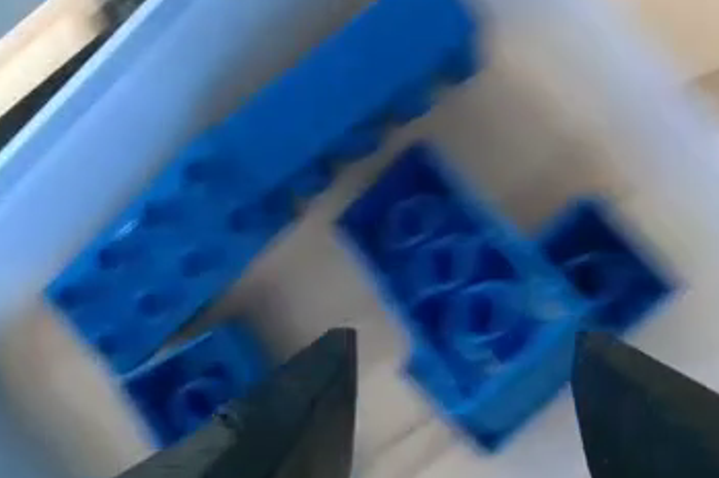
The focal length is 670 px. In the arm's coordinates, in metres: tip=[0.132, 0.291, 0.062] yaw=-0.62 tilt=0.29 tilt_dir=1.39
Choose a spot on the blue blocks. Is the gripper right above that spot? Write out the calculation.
Blue blocks: at (266, 139)
Spot straight below the gripper: (482, 321)
Error right in the image ≈ -0.049 m
Error up in the image ≈ 0.040 m
Image right, in the arm's axes = (cos(yaw), sin(yaw)) = (cos(-0.62), sin(-0.62)) = (0.814, -0.581)
Image up, in the arm's axes = (-sin(yaw), cos(yaw)) = (0.581, 0.814)
Move = error right * image right + error up * image up = -0.049 * (0.814, -0.581) + 0.040 * (0.581, 0.814) = (-0.017, 0.061) m
Goal = tip + move = (0.132, 0.291) + (-0.017, 0.061) = (0.115, 0.352) m
Length of the move = sqrt((-0.017)^2 + 0.061^2) = 0.063 m
Lined up (within 0.02 m)? 0.063 >= 0.02, so no
